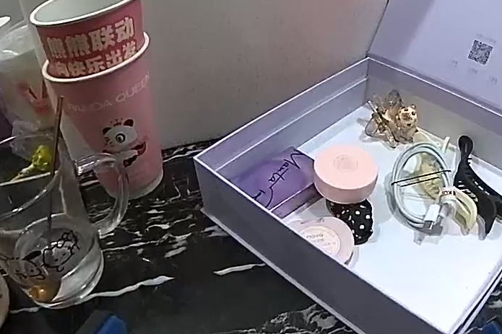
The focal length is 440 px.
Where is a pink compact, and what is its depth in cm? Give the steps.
Location: (343, 168)
Endpoints: (314, 174), (377, 174)
Size in the image = 377 - 314 = 63 px
Physical size ≈ 4.8 cm
Depth = focal length * physical size / size in the image = 440 * 4.8 / 63 = 33.5 cm
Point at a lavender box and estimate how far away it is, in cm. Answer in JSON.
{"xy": [500, 19], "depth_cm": 35.3}
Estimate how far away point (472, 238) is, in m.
0.335
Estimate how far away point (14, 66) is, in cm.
34.1
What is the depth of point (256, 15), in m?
0.364
